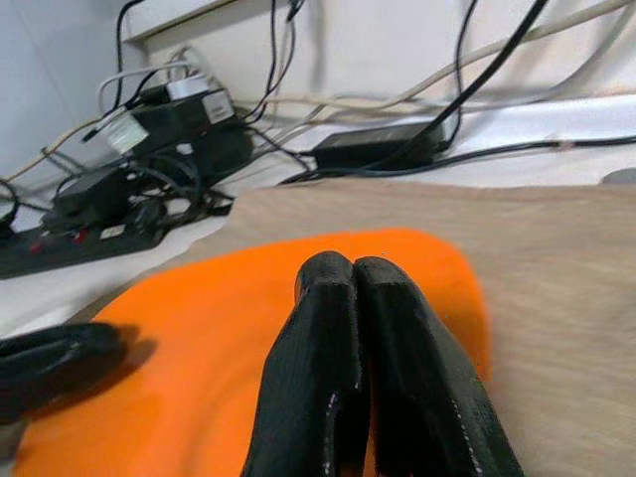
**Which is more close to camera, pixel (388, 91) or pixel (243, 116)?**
Out of pixel (388, 91) and pixel (243, 116), closest to the camera is pixel (388, 91).

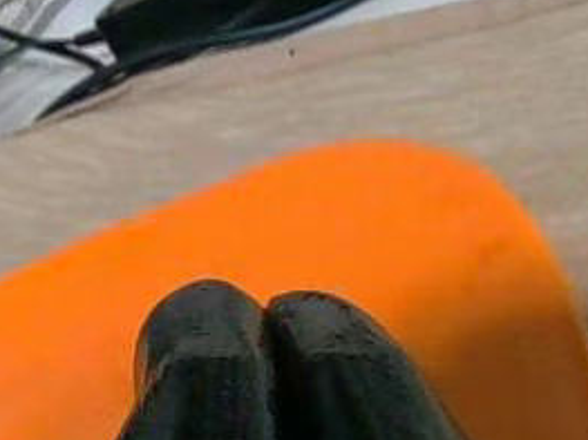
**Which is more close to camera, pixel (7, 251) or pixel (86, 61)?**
Out of pixel (7, 251) and pixel (86, 61), closest to the camera is pixel (7, 251).

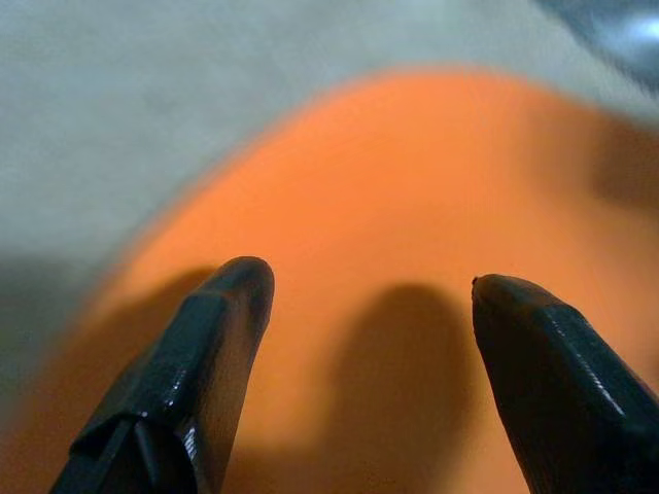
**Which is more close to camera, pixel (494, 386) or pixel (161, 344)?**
Out of pixel (494, 386) and pixel (161, 344), closest to the camera is pixel (161, 344).

